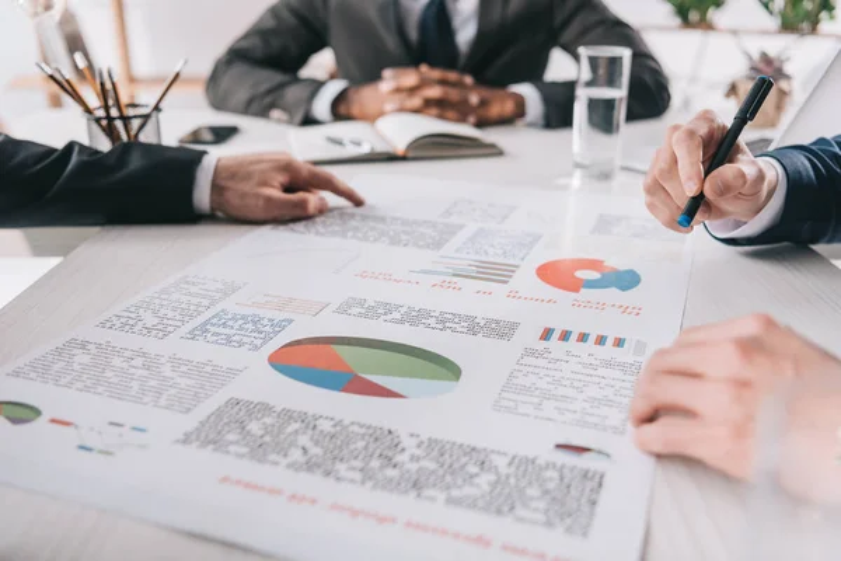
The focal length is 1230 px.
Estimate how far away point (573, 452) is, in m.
0.844
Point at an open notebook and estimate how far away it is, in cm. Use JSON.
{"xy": [390, 139], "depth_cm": 150.3}
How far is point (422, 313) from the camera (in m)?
1.013
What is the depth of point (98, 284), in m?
1.068
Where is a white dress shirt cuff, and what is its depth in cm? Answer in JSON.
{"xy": [760, 219], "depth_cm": 114.1}
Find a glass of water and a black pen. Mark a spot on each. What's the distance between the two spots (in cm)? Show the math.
Glass of water: pixel (600, 111), depth ≈ 140.7 cm
Black pen: pixel (730, 140), depth ≈ 110.8 cm
Difference across the image ≈ 10.0 cm
Depth difference = 140.7 − 110.8 = 29.9 cm
Total distance = √(difference across the image² + depth difference²) = √(10.0² + 29.9²) = 31.5 cm
